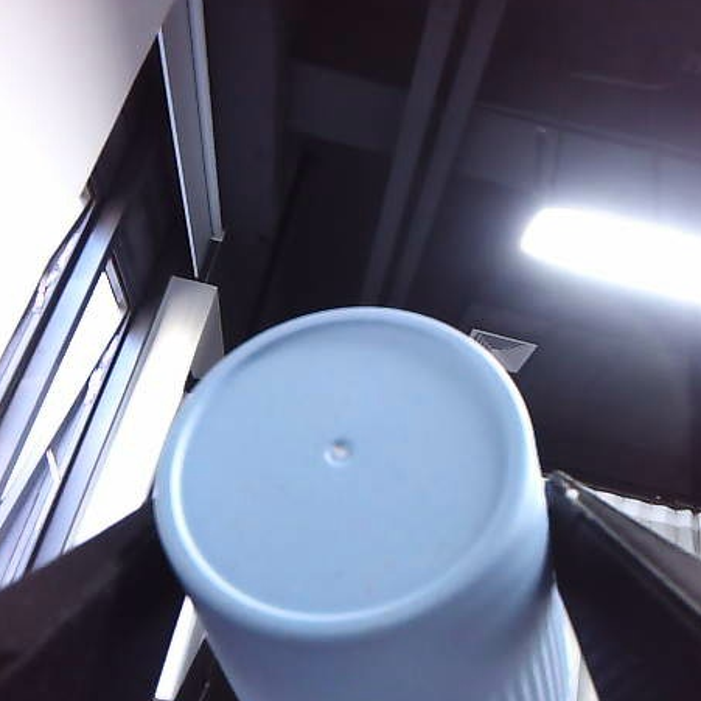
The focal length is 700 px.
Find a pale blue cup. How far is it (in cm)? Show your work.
Pixel: (350, 502)
Edges: (157, 520), (546, 516)
Apparent size = √((546 - 157)² + (520 - 516)²) = 389 px
Actual size ≈ 5.4 cm
Distance from the camera = focal length · actual size / apparent size = 700 · 5.4 / 389 = 9.7 cm
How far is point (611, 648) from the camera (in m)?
0.104
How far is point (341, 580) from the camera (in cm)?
8.8
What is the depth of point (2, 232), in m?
1.413
